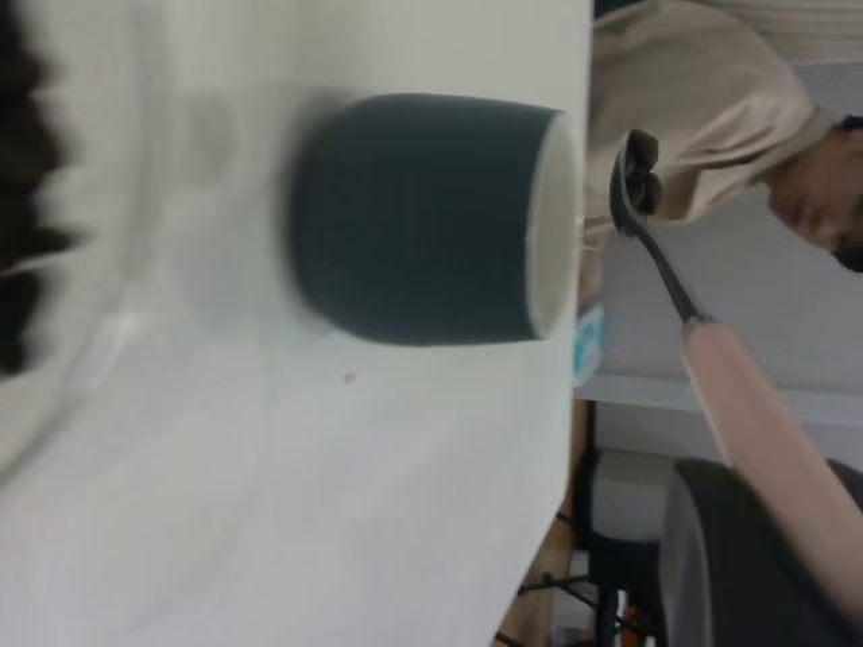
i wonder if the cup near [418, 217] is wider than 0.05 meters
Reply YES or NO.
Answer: YES
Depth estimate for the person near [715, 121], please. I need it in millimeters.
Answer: It's roughly 1050 millimeters from the lens.
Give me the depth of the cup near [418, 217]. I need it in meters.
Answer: It's roughly 0.263 meters from the lens.
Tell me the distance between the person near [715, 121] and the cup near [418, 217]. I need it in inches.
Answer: That's roughly 35.1 inches.
